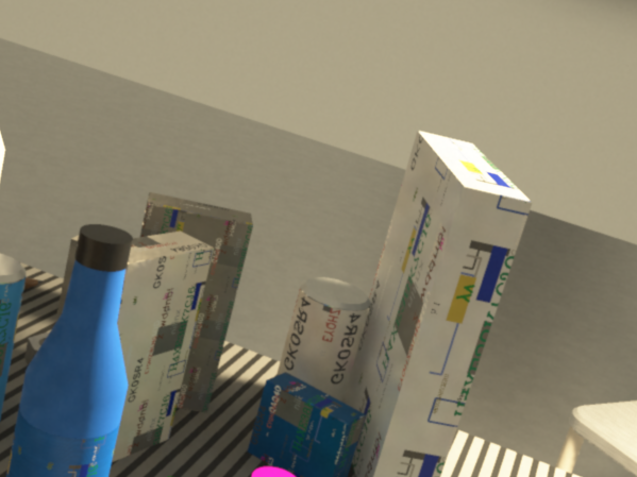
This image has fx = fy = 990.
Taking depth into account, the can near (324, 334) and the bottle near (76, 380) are 343 millimetres apart.
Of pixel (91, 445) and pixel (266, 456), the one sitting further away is pixel (266, 456).
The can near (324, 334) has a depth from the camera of 875 millimetres.
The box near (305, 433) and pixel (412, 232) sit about 187 millimetres from each other.
